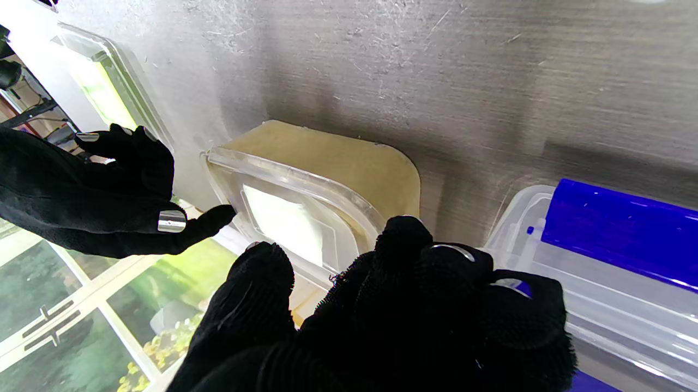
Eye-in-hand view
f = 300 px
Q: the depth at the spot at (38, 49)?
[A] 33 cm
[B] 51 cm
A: B
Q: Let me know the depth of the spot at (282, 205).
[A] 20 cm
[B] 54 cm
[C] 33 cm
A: A
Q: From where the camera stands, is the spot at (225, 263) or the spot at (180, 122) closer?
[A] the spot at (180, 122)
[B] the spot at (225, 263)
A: A
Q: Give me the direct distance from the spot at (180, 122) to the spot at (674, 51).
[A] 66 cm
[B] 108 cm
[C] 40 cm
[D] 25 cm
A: C
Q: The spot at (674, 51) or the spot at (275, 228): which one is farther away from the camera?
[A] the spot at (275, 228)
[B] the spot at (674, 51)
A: A
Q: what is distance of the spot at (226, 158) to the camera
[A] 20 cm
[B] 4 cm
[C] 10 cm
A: A
